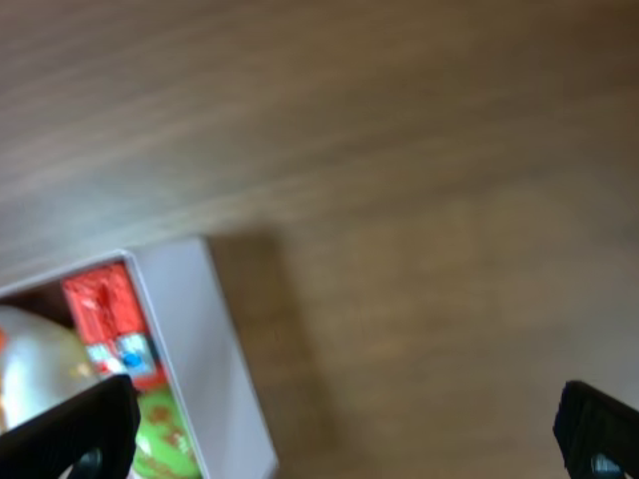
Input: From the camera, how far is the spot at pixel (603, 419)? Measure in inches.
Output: I'd estimate 2.9 in.
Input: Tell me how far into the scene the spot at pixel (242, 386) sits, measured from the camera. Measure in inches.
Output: I'd estimate 13.1 in.
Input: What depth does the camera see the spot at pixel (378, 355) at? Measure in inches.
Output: It's 12.8 in away.
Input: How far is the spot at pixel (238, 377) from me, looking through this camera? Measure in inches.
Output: 13.1 in or so.
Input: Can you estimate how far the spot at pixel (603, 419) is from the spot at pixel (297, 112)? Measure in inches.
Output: That's roughly 11.4 in.
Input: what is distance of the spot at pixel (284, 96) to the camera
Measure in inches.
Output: Its depth is about 12.8 in.
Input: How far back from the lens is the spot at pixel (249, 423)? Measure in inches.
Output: I'd say 12.9 in.
